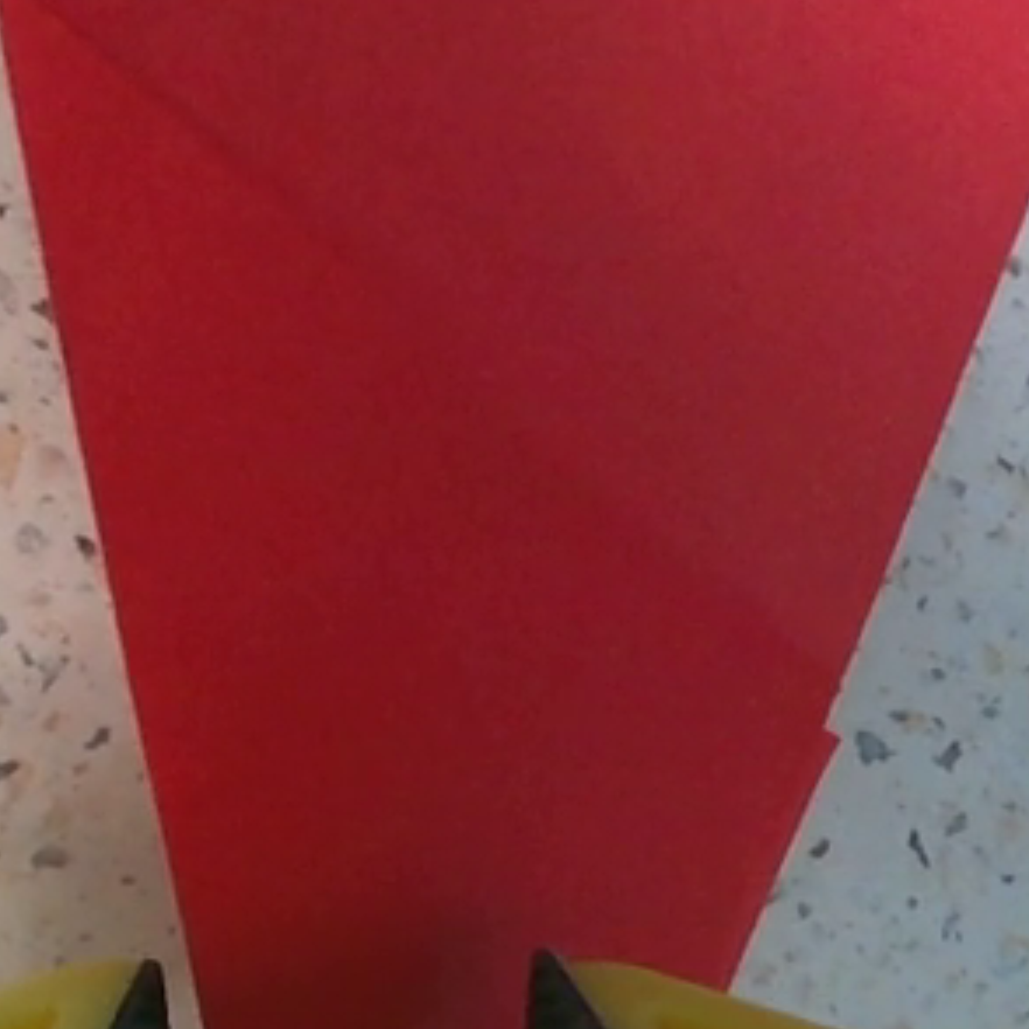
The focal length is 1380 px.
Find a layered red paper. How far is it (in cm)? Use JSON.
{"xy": [547, 68], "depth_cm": 12.8}
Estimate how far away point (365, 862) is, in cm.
12.1
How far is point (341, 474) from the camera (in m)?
0.122
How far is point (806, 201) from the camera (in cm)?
13.7
